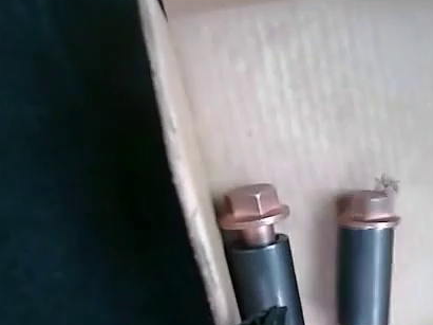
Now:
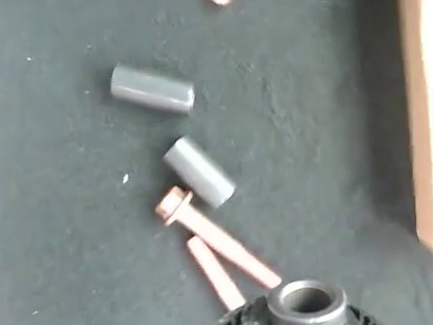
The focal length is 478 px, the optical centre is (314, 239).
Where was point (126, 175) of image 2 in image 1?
out of view
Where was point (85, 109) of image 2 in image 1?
out of view
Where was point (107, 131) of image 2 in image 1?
out of view
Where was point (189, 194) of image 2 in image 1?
out of view
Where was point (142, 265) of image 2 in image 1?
out of view
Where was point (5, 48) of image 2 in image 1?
out of view
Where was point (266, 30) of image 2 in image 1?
out of view
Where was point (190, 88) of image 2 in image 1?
out of view
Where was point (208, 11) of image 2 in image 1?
out of view
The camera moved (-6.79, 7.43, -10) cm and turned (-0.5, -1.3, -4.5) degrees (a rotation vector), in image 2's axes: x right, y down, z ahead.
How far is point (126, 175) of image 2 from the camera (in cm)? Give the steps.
In image 1: out of view, so can't triangulate
Estimated depth ≈ 24.5 cm
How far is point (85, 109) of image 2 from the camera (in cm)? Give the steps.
In image 1: out of view, so can't triangulate
Estimated depth ≈ 23.4 cm
